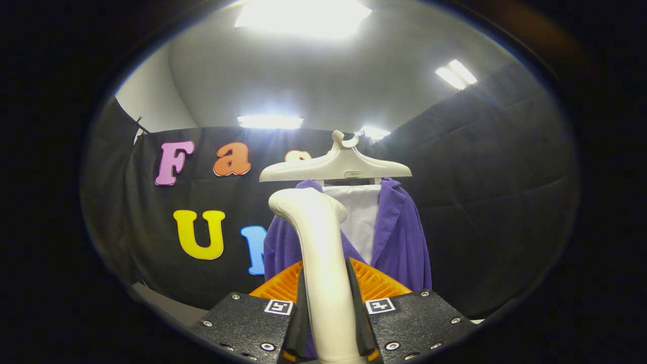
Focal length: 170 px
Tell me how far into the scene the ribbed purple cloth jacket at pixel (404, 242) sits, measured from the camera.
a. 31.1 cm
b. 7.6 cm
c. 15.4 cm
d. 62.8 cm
a
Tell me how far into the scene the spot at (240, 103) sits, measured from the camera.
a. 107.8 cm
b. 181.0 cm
b
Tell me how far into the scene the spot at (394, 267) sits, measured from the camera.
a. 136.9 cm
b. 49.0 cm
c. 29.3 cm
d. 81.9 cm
c
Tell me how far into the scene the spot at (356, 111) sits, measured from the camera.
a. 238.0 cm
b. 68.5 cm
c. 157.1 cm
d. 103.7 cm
a
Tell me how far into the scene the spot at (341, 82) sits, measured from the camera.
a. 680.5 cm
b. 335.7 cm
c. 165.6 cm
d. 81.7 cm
c
